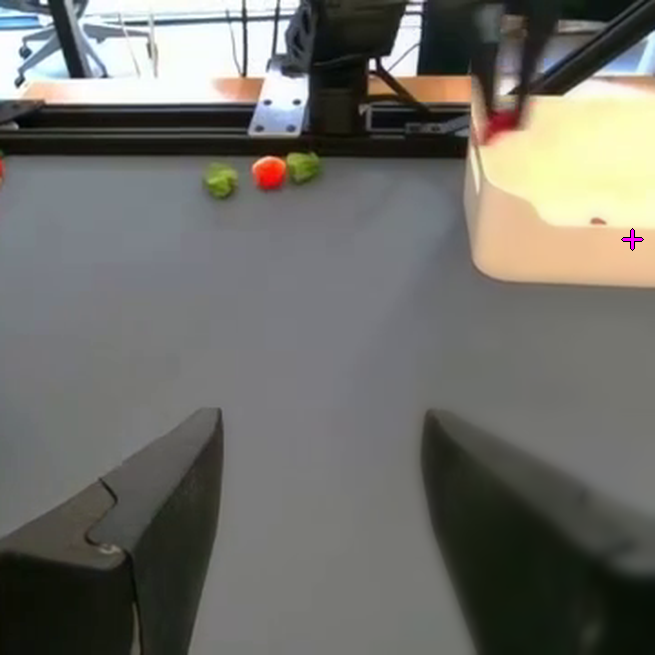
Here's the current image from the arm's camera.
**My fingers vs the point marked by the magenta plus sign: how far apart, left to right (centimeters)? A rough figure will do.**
Right by 23 cm.

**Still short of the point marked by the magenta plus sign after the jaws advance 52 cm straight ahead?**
No.

